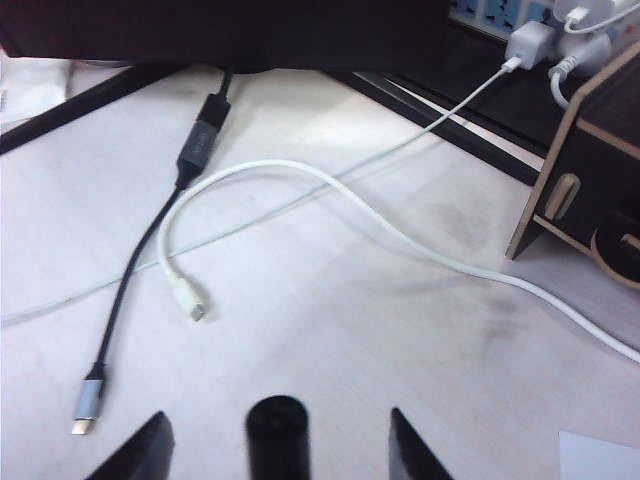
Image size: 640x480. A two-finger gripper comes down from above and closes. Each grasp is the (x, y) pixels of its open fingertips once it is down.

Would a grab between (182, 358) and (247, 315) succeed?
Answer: No

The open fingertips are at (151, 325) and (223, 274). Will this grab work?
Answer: Yes

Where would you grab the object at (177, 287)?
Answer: [[156, 304], [202, 272]]

